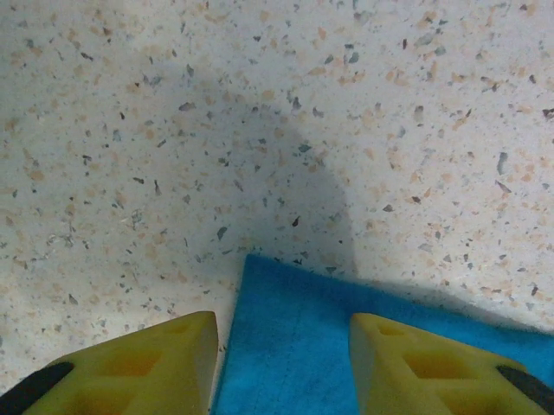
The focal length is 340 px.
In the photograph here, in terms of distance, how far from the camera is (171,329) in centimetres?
7.9

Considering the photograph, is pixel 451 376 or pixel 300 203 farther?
pixel 300 203

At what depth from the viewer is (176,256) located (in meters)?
0.109

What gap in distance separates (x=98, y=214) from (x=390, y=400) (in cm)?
9.9

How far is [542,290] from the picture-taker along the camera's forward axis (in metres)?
0.101

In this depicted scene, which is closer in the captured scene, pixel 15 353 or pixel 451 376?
pixel 451 376

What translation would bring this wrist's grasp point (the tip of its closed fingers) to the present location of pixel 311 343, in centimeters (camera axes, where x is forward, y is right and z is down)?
(1.4, 1.0, 0.9)

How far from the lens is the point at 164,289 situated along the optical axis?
11.1cm

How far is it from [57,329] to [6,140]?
0.066 metres

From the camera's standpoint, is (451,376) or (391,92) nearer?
(451,376)

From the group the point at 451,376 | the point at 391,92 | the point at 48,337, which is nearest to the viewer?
the point at 451,376

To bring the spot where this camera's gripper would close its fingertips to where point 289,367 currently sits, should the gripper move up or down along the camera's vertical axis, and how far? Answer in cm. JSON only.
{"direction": "down", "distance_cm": 1.8}

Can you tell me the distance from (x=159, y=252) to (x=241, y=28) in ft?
0.242

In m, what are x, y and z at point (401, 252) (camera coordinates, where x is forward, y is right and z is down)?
(0.103, 0.038, 0.014)

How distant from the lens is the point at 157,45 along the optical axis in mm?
101

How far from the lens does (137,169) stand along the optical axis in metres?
0.107

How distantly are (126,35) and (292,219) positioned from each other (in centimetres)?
7.5

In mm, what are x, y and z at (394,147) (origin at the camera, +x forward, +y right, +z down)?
(99, 35, -18)

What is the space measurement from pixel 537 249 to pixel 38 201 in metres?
0.158

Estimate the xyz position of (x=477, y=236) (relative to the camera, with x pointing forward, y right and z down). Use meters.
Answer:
(0.100, 0.060, 0.009)

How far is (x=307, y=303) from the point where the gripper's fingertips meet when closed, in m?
0.016

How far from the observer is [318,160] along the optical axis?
0.333ft

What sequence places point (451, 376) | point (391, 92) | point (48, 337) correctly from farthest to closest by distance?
point (48, 337)
point (391, 92)
point (451, 376)

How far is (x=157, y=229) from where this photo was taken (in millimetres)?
109

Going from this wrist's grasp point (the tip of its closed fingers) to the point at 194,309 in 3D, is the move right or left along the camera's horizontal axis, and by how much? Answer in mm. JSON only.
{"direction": "left", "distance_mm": 29}

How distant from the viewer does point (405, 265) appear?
4.07 inches

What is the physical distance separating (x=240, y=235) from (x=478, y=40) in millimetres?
89
